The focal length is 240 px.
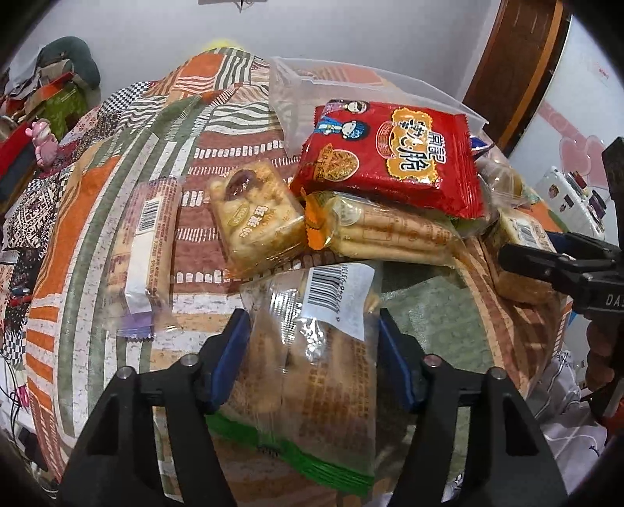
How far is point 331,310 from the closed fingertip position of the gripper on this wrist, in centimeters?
4.1

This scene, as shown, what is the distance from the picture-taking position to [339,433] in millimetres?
68

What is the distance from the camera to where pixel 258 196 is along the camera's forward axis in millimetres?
140

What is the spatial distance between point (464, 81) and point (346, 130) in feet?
8.292

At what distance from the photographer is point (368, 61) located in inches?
52.29

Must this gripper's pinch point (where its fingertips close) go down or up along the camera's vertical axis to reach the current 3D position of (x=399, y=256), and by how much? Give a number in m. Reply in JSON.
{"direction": "up", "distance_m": 0.033}

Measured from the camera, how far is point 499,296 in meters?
0.129

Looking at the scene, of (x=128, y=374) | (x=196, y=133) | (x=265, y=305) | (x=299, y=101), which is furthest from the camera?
(x=196, y=133)

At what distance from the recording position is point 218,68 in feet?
1.699

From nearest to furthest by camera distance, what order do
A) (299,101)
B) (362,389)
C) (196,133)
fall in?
(362,389), (299,101), (196,133)

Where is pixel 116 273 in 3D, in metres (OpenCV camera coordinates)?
(-0.118, 0.012, 0.108)

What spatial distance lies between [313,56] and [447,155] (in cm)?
169.0

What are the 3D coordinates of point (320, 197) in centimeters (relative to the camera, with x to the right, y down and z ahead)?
(0.4, -3.0, 12.9)

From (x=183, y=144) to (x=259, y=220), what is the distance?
0.564ft

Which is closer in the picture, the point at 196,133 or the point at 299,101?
the point at 299,101

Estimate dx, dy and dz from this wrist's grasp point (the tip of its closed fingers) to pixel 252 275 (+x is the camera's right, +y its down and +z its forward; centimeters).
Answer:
(-3.5, -2.1, 0.6)

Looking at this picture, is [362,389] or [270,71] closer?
[362,389]

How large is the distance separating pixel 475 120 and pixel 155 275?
34.8 cm

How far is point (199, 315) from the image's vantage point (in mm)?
122

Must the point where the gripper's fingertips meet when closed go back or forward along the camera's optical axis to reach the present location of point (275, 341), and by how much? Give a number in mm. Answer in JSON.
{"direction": "back", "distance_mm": 41}

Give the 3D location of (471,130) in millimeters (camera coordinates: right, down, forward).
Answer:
(199, -153, 223)

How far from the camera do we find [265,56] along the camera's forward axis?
1.143 metres

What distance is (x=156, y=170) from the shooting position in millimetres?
189

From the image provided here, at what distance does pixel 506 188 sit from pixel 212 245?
22.3 centimetres

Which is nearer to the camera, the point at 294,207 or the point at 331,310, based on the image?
the point at 331,310

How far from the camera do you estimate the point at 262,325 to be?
9.7 centimetres
